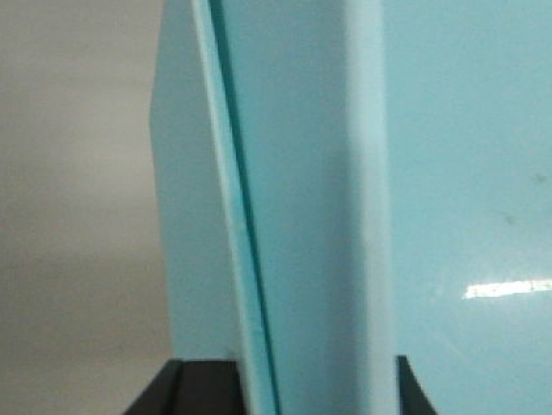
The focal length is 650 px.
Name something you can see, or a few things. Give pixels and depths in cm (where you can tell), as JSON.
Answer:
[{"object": "grey floor", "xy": [3, 254]}, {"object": "pale blue bin", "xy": [526, 160], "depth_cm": 20.0}]

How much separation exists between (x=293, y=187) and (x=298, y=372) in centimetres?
2.6

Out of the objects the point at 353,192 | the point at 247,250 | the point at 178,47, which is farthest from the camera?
the point at 178,47

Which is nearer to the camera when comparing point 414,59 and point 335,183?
point 335,183

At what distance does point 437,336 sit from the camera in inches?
7.31

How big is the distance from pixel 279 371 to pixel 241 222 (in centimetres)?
2.8

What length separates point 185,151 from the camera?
16.2 centimetres

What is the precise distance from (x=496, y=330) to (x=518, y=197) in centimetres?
4.0

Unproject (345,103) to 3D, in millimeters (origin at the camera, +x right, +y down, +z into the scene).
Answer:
(8, -12, 74)

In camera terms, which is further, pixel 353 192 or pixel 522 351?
pixel 522 351

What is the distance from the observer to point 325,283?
0.264 ft

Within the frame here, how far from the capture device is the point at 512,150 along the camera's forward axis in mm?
198

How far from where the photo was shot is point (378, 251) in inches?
2.83

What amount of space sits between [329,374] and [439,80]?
130 mm

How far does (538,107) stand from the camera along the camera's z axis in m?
0.203

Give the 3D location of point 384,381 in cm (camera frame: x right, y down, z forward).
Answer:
(1.2, 1.9, 7.3)

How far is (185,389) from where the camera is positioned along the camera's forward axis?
0.096 metres

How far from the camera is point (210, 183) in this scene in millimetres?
126
